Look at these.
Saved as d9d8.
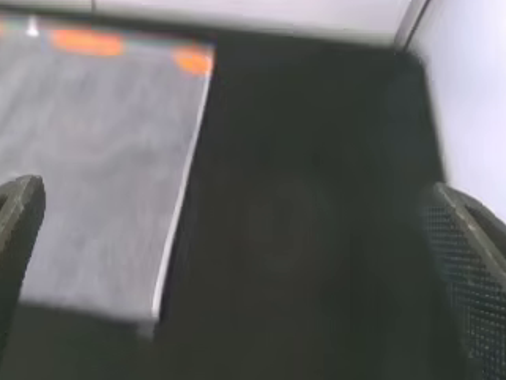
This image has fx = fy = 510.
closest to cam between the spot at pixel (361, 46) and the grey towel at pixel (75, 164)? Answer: The grey towel at pixel (75, 164).
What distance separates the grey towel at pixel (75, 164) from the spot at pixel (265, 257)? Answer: 22.1 cm.
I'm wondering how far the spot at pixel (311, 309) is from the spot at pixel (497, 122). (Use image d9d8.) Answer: 24.1 cm.
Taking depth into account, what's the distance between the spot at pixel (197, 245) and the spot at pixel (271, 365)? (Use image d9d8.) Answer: 13.3 cm.
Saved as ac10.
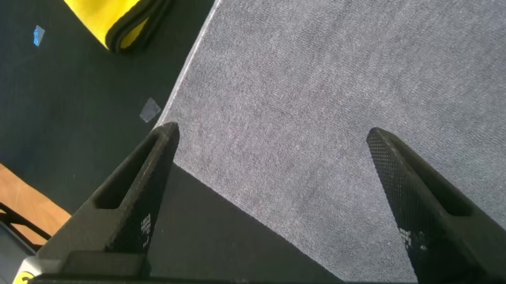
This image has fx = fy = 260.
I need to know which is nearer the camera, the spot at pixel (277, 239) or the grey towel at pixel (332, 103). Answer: The grey towel at pixel (332, 103).
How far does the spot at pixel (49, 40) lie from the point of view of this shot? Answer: 33.7 cm.
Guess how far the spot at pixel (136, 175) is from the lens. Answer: 9.1 cm.
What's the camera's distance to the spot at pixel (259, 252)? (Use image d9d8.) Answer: 49.9 cm.
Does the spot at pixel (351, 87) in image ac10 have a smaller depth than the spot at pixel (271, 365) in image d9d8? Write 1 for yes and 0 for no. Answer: 1
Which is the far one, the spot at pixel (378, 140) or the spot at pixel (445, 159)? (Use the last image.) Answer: The spot at pixel (445, 159).
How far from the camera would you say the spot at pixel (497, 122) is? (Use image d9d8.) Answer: 49.9 cm.
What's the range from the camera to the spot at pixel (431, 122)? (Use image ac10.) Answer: 20.1 cm.
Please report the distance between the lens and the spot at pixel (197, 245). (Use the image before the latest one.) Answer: 49.4 cm.
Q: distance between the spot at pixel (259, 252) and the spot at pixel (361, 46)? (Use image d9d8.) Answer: 37.6 cm.
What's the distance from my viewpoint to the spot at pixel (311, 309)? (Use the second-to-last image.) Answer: 47.1 cm.
